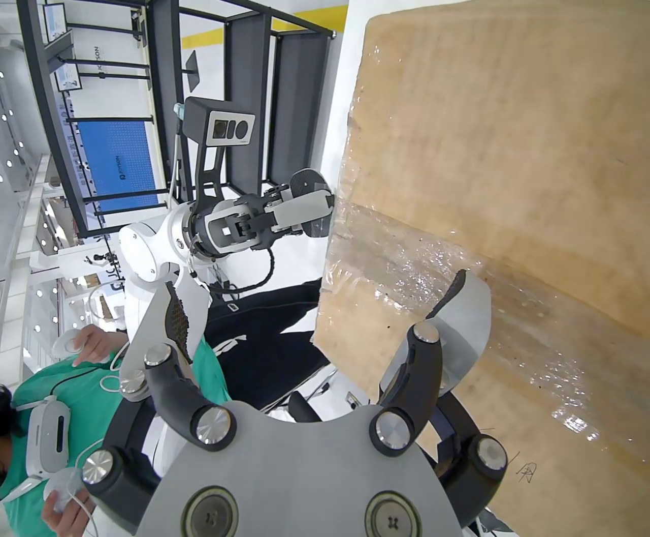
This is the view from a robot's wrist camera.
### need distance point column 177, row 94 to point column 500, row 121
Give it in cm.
108.2 centimeters

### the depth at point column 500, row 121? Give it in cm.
8.4 centimeters

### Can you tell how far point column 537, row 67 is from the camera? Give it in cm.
7.0 centimeters

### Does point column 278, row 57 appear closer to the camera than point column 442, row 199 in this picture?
no

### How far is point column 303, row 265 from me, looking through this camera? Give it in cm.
179.8 centimeters

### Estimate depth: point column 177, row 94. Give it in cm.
84.9 centimeters

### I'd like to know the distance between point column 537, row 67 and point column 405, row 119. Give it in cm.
5.1 centimeters

